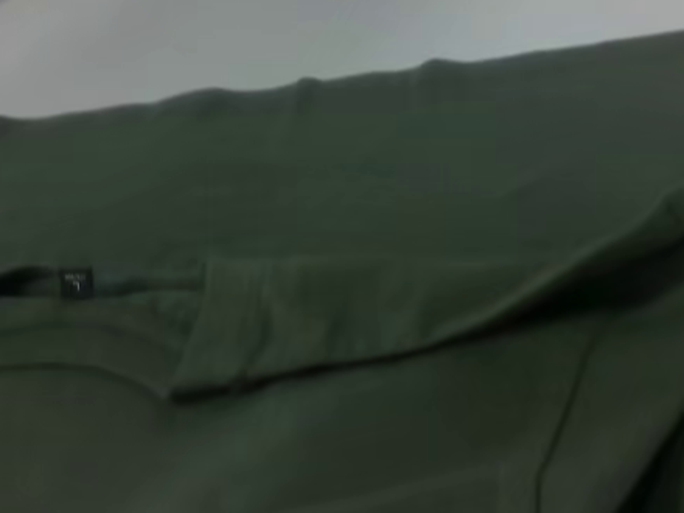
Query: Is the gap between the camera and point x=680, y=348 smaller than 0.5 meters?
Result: Yes
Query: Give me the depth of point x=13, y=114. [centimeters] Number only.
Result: 73
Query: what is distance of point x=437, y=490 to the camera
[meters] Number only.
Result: 0.28
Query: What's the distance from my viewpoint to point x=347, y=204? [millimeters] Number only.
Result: 452
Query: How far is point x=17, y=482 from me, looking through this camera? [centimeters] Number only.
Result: 34
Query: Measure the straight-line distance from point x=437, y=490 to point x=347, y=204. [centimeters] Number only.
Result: 20
